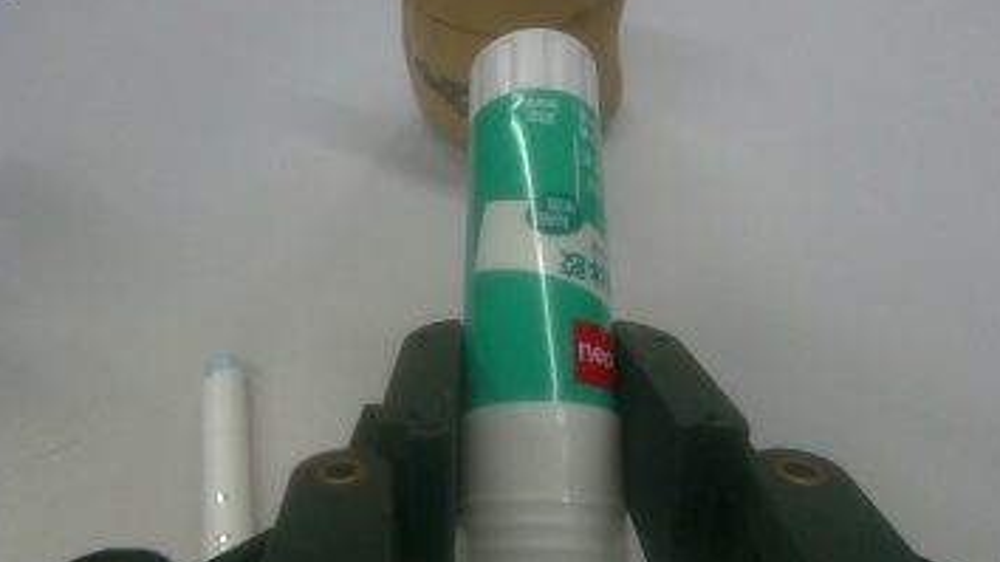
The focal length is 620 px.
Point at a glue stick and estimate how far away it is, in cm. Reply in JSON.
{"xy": [543, 492], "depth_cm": 7.4}
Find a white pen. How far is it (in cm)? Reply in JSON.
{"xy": [227, 419], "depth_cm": 17.5}
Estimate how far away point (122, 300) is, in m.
0.221
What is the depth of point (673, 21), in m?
0.286
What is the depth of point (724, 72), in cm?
25.9
